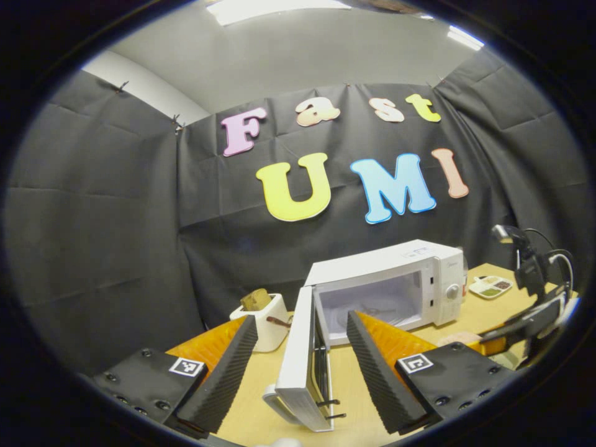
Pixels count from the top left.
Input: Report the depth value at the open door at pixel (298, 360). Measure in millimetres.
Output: 164 mm
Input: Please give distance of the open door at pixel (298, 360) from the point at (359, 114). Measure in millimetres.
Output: 1235 mm
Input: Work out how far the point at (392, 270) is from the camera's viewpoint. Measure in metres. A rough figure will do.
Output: 0.43 m
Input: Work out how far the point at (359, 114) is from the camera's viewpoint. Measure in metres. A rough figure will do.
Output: 0.95 m
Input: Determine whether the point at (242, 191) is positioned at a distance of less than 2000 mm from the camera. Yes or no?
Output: Yes
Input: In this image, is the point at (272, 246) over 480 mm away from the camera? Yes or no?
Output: Yes
